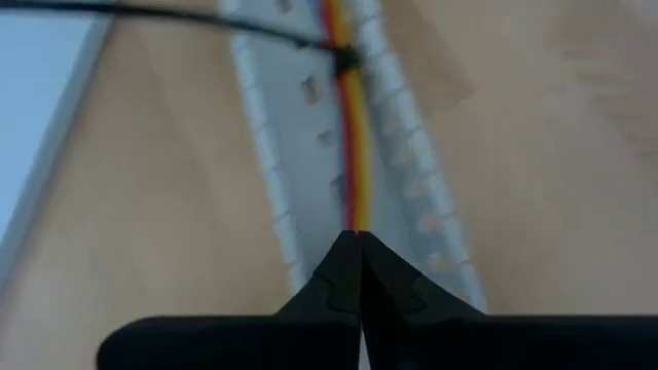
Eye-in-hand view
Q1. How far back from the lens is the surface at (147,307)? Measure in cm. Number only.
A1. 14.3

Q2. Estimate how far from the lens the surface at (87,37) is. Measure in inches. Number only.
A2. 6.7

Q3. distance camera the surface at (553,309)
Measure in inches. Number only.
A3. 5.1

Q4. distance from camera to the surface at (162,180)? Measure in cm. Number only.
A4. 15.4

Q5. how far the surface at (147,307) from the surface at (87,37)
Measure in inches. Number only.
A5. 5.5

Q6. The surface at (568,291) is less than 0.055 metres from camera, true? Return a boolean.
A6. false

